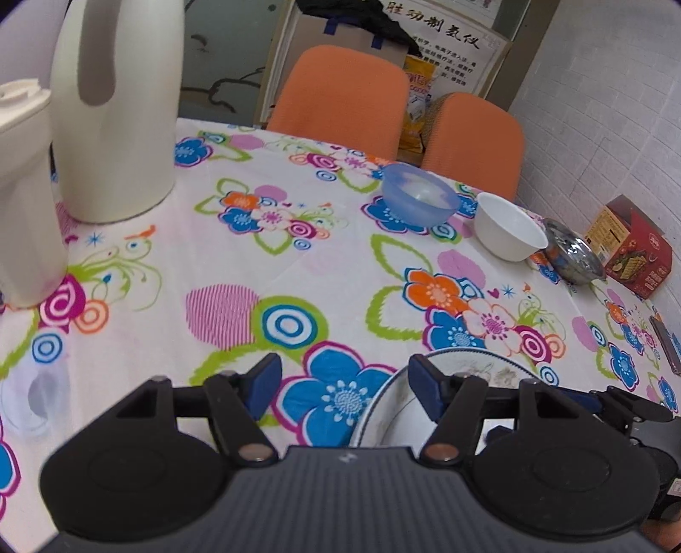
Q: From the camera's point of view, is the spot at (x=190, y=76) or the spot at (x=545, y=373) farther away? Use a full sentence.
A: Between the spot at (x=545, y=373) and the spot at (x=190, y=76), the more distant from the lens is the spot at (x=190, y=76).
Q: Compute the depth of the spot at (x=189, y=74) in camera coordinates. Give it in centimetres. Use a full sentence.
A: The spot at (x=189, y=74) sits 106.1 cm from the camera.
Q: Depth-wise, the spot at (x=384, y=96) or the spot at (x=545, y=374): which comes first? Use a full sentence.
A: Checking the spot at (x=384, y=96) against the spot at (x=545, y=374), the one with less depth is the spot at (x=545, y=374).
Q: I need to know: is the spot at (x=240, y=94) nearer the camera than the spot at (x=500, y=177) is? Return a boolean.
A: False
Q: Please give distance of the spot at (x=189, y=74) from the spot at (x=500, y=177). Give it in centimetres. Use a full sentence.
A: The spot at (x=189, y=74) and the spot at (x=500, y=177) sit about 137.5 cm from each other.
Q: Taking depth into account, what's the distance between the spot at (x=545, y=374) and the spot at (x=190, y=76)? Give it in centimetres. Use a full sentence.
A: Going straight from the spot at (x=545, y=374) to the spot at (x=190, y=76) covers 159.8 cm.
